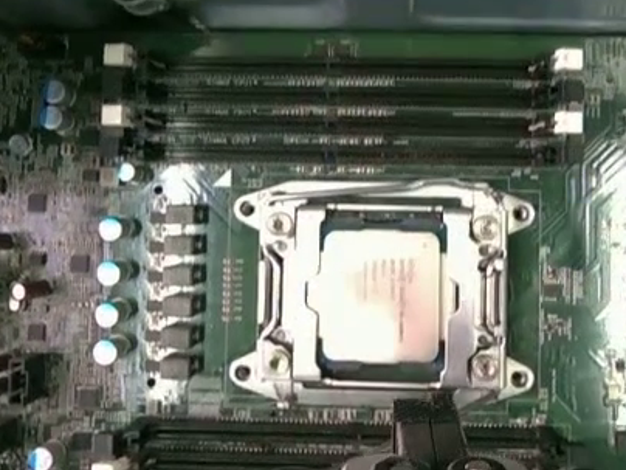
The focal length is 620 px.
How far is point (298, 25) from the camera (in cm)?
21.8
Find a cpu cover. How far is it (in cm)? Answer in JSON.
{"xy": [288, 286], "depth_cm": 20.6}
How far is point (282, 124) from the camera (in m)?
0.212
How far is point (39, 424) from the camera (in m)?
0.210
